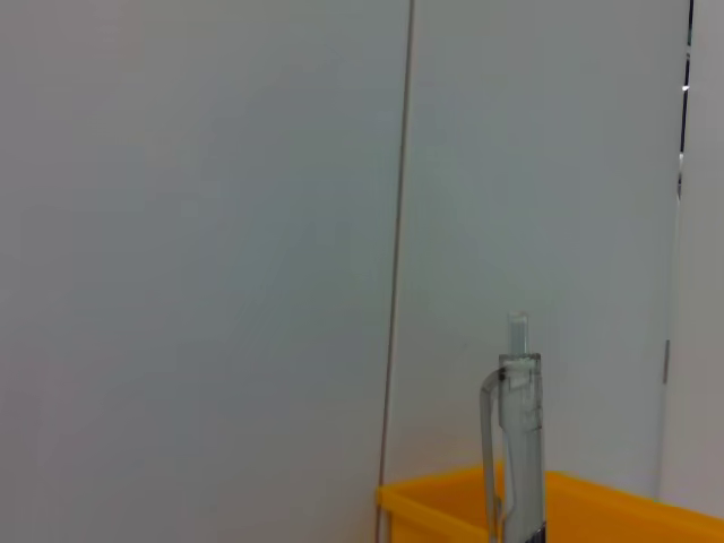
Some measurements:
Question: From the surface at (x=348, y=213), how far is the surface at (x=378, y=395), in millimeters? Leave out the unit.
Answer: 115

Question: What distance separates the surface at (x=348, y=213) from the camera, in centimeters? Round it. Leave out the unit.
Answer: 40

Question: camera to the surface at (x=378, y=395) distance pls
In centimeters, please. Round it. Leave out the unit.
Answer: 43

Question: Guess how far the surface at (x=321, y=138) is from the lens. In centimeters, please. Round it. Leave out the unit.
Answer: 39

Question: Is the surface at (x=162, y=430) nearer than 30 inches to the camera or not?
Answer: yep

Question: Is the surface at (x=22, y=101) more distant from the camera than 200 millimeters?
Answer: yep

